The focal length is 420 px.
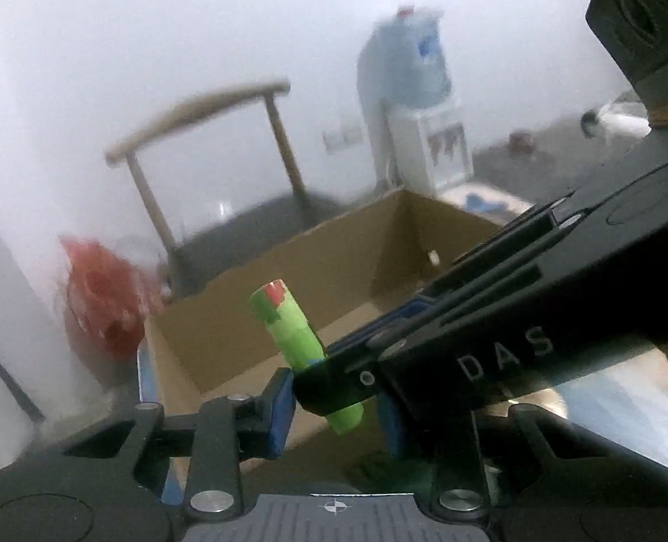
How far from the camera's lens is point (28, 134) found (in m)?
1.266

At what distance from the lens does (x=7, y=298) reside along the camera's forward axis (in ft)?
3.185

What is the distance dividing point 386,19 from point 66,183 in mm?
1435

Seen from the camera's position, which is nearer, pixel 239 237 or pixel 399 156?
pixel 239 237

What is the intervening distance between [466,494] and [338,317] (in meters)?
0.417

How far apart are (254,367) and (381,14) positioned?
169.0 centimetres

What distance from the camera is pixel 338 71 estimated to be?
1663mm

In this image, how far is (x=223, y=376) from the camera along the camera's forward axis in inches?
17.43

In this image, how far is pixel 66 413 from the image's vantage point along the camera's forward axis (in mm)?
1175

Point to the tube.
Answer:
(288, 329)

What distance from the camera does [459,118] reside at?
1.692m

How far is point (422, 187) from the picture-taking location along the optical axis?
6.016ft

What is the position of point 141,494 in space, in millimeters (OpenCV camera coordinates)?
(-33, 38, 60)

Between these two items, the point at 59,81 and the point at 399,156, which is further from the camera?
the point at 399,156

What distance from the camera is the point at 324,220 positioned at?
846 mm

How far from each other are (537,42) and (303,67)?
52.68 inches

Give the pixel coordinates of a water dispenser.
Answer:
(415, 101)

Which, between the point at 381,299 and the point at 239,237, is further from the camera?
the point at 239,237

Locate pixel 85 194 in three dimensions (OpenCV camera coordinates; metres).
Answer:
(-0.995, -0.313, 1.471)
